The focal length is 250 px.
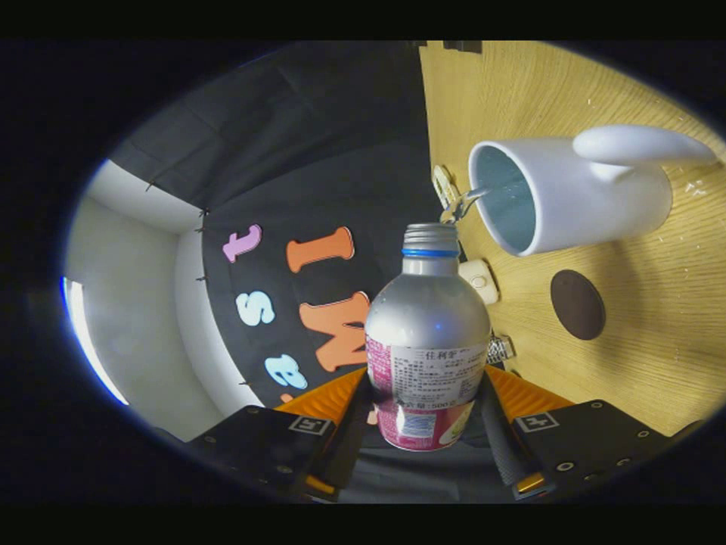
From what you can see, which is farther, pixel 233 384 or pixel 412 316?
pixel 233 384

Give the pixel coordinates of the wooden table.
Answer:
[682, 341]

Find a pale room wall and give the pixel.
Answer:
(130, 303)

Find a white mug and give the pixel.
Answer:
(569, 194)

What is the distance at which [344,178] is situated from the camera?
103.7cm

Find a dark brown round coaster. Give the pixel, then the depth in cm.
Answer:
[577, 305], 19.9 cm

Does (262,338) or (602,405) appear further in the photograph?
(262,338)

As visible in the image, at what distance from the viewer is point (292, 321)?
107.2cm

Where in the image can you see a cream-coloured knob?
(479, 281)

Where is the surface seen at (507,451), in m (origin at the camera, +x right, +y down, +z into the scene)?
(0.045, 0.072, 0.052)

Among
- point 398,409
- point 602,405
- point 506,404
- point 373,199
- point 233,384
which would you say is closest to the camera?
point 602,405

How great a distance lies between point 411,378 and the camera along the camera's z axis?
10.1cm

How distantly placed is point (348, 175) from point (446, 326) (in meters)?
1.077

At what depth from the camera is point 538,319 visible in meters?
0.326

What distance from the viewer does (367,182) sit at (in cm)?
101.4

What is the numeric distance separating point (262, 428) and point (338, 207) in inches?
41.91

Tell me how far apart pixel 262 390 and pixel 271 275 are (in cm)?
69.1

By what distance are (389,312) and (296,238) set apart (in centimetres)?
106.7

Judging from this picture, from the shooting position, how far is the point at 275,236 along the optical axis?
113.9cm

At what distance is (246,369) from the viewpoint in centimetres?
114.0

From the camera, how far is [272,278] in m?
1.124

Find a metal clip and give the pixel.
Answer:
(445,185)

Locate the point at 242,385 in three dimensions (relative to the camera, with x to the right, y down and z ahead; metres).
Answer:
(-0.881, 0.850, 1.394)
